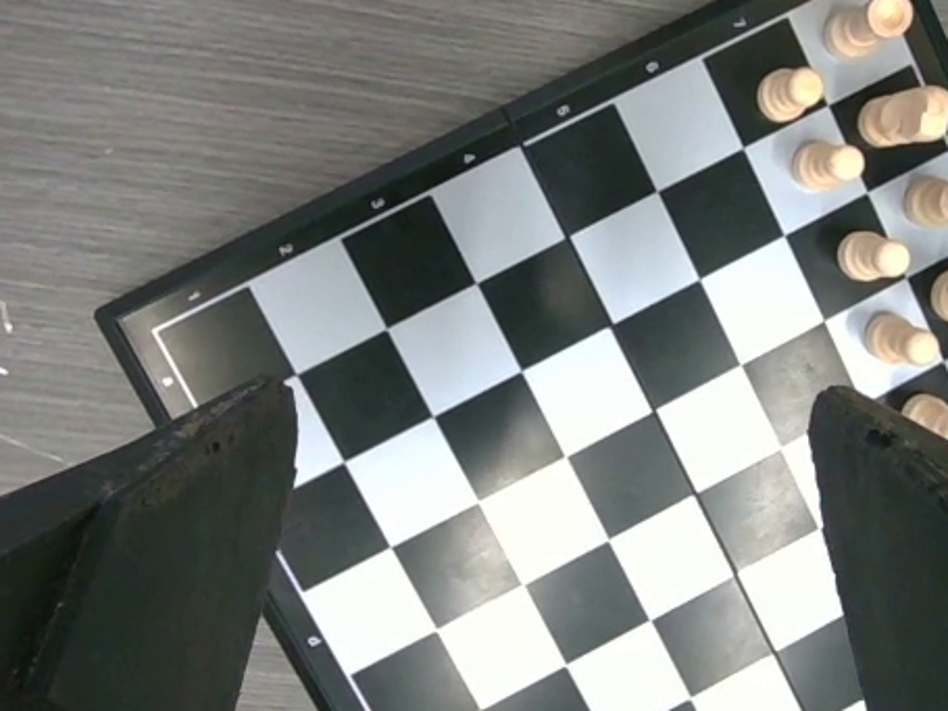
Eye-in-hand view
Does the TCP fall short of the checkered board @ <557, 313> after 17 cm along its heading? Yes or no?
no

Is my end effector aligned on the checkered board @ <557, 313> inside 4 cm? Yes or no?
no

